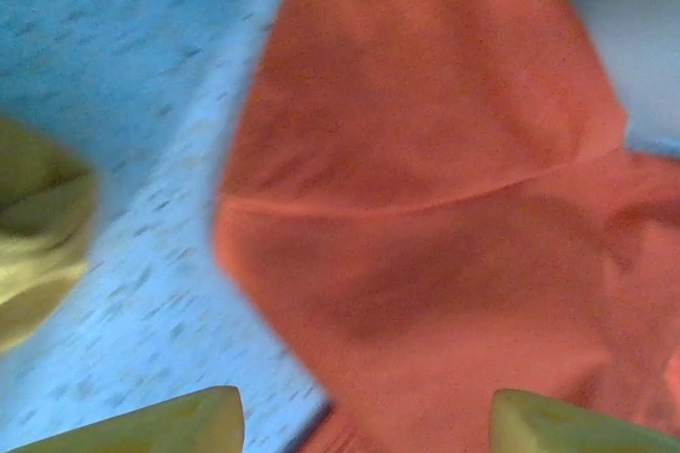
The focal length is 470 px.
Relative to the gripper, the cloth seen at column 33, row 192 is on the left.
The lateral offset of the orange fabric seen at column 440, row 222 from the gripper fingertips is 2.8 centimeters right.
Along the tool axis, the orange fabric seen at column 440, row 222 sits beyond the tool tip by 9.7 centimeters.
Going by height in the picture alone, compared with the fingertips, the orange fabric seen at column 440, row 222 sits higher.
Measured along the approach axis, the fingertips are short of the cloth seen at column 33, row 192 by 2.9 centimeters.
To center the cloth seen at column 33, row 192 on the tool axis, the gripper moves 7.5 centimeters left and 3.5 centimeters up.
